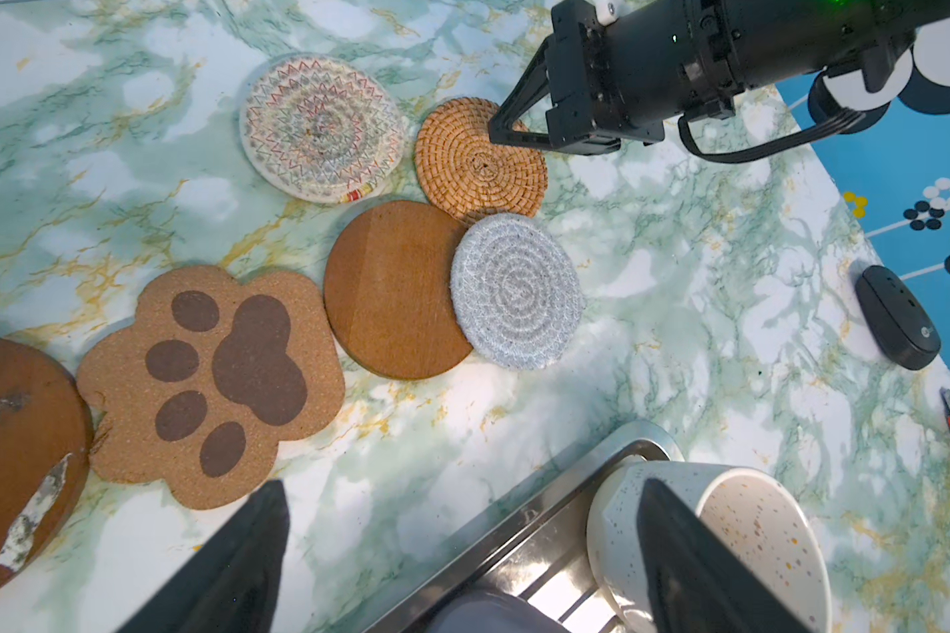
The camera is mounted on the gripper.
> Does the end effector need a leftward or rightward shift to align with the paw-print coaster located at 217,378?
left
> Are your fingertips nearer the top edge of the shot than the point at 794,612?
yes
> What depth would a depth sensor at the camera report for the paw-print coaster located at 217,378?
approximately 23.9cm
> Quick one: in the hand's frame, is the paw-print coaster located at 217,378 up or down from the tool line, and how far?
7.7cm down
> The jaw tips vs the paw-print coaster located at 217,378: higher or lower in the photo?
lower
